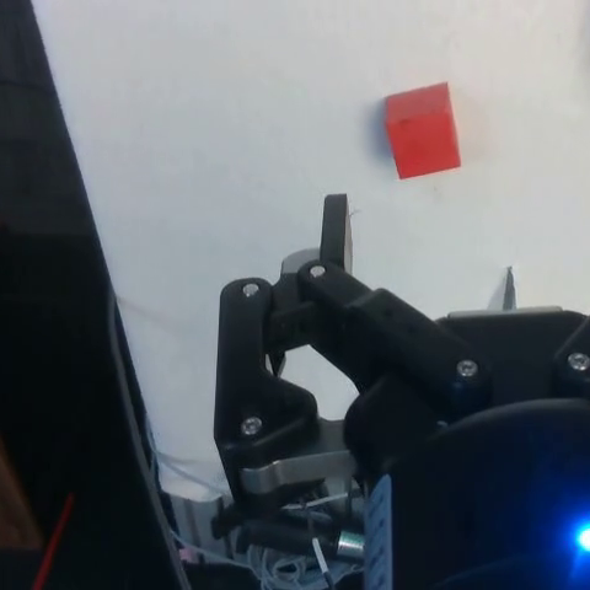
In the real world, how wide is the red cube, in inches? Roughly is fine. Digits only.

2

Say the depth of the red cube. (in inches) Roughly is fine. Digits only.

22

